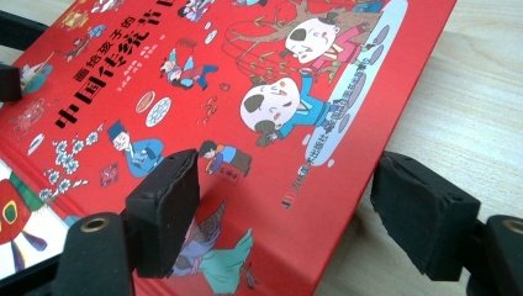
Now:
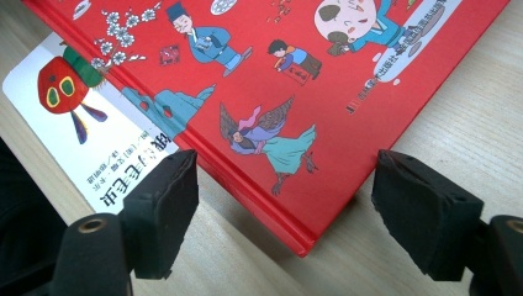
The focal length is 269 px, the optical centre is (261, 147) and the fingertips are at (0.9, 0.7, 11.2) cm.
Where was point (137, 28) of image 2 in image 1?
[81, 153]
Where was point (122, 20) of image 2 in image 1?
[69, 147]
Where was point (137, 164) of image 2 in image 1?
out of view
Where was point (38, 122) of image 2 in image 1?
out of view
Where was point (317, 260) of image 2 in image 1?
out of view
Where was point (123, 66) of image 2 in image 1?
[67, 193]
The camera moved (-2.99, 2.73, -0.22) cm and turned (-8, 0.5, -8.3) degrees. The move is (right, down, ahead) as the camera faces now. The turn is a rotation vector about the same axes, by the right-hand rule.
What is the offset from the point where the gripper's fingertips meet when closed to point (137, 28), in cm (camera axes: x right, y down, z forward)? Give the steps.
Match in image 1: (81, 153)
Lens distortion: small
With the camera's turn undone = (81, 153) rotated by (8, -0.5, 8.3) degrees = (79, 88)
Disparity in y = 88 - 28 = 60 px
Pixels from centre = 88 - 147 = -59 px
Depth = (focal length * move down - pixels from centre * move ahead) / disparity = (269 * 2.73 - (-59) * (-0.22)) / 60 = (734.37 - 12.98) / 60 = 721.39 / 60 = 12.0 cm
Right of the camera = (x - centre x) * depth / focal length = (137 - 261) * 12.0 / 269 = -5.5 cm
Down from the camera = (y - centre y) * depth / focal length = (28 - 147) * 12.0 / 269 = -5.3 cm
From the fingertips = (right, down, depth) - fingertips = (-5.5, -5.3, 12.0) - (0.9, 0.7, 11.2) = (-6.4, -6.0, 0.8) cm
Between the fingers? no
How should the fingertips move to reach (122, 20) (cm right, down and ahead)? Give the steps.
Match in image 1: (69, 147)
Lens distortion: small
With the camera's turn undone = (69, 147) rotated by (8, -0.5, 8.3) degrees = (67, 80)
Disparity in y = 80 - 20 = 60 px
Pixels from centre = 80 - 147 = -67 px
Depth = (focal length * move down - pixels from centre * move ahead) / disparity = (269 * 2.73 - (-67) * (-0.22)) / 60 = (734.37 - 14.74) / 60 = 719.63 / 60 = 12.0 cm
Right of the camera = (x - centre x) * depth / focal length = (122 - 261) * 12.0 / 269 = -6.2 cm
Down from the camera = (y - centre y) * depth / focal length = (20 - 147) * 12.0 / 269 = -5.7 cm
From the fingertips = (right, down, depth) - fingertips = (-6.2, -5.7, 12.0) - (0.9, 0.7, 11.2) = (-7.1, -6.4, 0.8) cm
Between the fingers? no
